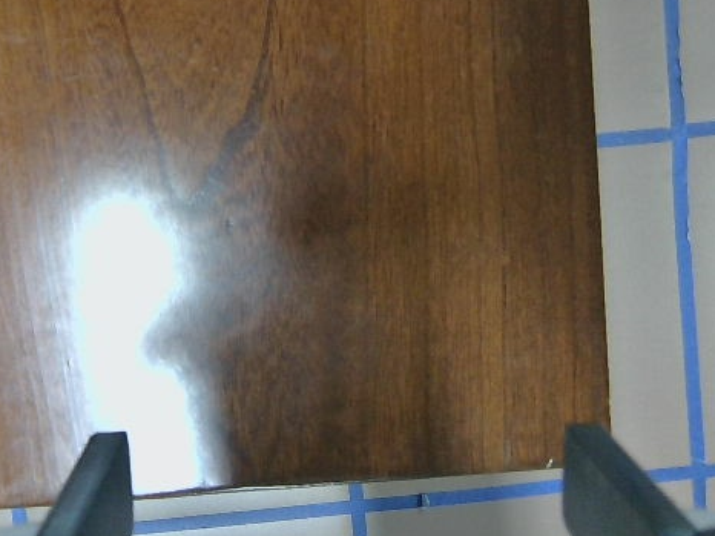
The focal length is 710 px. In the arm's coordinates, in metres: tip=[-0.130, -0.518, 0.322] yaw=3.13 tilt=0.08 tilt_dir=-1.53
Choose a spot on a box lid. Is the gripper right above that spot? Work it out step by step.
Box lid: pixel (250, 154)
Going straight down, the gripper lands at: (322, 323)
Gap right in the picture ≈ -0.027 m
Gap up in the picture ≈ 0.068 m
Picture right, in the arm's axes = (cos(yaw), sin(yaw)) = (cos(3.13), sin(3.13)) = (-1.000, 0.012)
Picture up, in the arm's axes = (-sin(yaw), cos(yaw)) = (-0.012, -1.000)
Move = gap right · picture right + gap up · picture up = -0.027 · (-1.000, 0.012) + 0.068 · (-0.012, -1.000) = (0.026, -0.068) m
New position = tip + move = (-0.130, -0.518) + (0.026, -0.068) = (-0.104, -0.586) m
Distance to move = √(0.026² + (-0.068)²) = 0.073 m
Lined up (within 0.02 m)? 0.073 ≥ 0.02, so no
